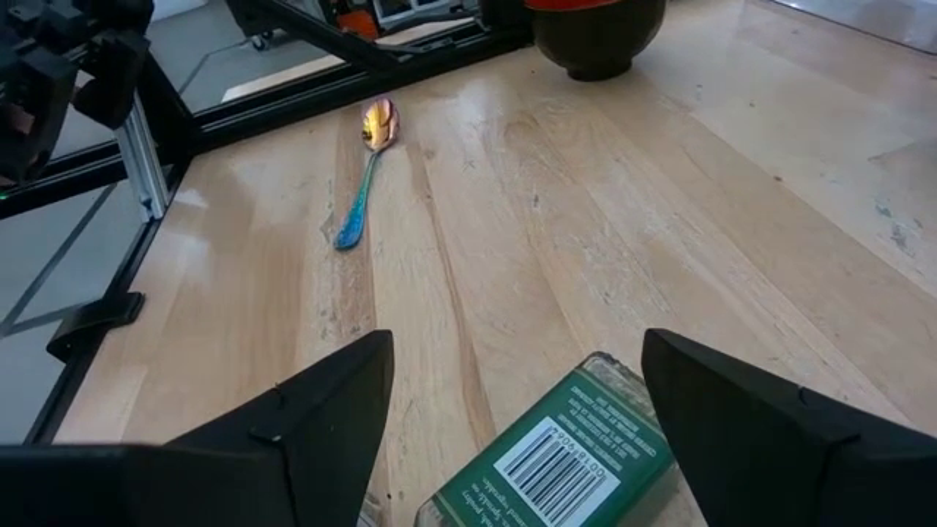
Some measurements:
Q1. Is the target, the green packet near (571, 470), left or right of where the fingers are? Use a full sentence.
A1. To bring the tool in line with the green packet near (571, 470), nudge it right.

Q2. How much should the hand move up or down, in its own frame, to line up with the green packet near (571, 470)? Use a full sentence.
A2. From the hand camera's perspective, the green packet near (571, 470) is offset from the gripper centerline by 46 millimeters down.

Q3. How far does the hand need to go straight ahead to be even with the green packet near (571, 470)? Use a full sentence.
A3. To be level with the green packet near (571, 470), the gripper must still advance 10 millimeters.

